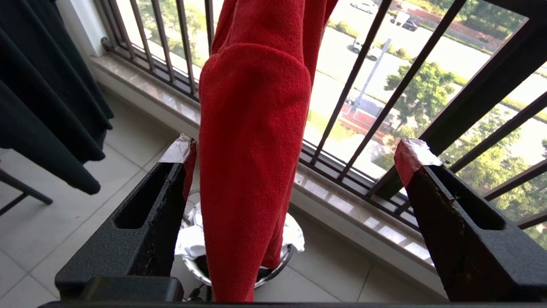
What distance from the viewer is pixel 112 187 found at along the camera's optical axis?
1336mm

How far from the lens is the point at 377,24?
2.317 feet

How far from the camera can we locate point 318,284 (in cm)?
116.2

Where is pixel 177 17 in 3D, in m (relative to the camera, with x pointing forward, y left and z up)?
(1.123, 0.396, 0.567)

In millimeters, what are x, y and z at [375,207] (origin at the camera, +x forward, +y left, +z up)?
(1090, -399, -204)

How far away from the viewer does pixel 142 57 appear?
140.5 centimetres

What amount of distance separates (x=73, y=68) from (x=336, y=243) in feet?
3.812

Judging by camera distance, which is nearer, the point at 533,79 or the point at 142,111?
the point at 533,79

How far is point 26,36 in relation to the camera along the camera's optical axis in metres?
0.578

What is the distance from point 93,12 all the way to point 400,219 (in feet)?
5.369

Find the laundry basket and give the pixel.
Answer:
(288, 252)

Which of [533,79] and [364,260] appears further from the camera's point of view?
[364,260]

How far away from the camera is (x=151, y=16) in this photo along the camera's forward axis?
3.972ft

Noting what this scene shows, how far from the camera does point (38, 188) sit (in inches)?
51.56

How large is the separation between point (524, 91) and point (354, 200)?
0.660 metres

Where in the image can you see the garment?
[252, 149]

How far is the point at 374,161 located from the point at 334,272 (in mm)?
523

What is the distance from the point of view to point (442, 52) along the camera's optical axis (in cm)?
65.8
